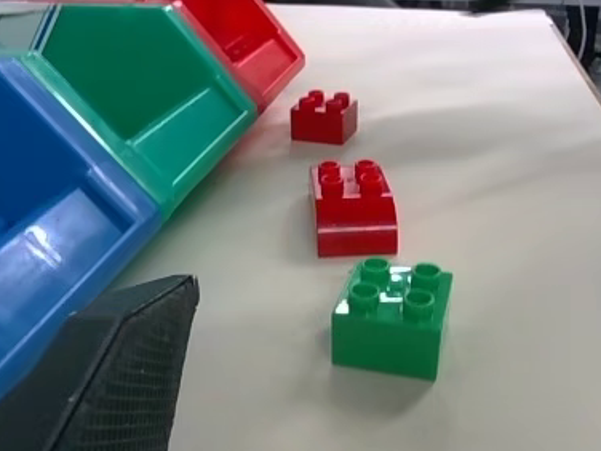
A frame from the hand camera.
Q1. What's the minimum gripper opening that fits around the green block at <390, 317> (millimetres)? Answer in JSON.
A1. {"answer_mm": 32}

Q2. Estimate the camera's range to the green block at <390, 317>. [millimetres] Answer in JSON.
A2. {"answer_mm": 184}

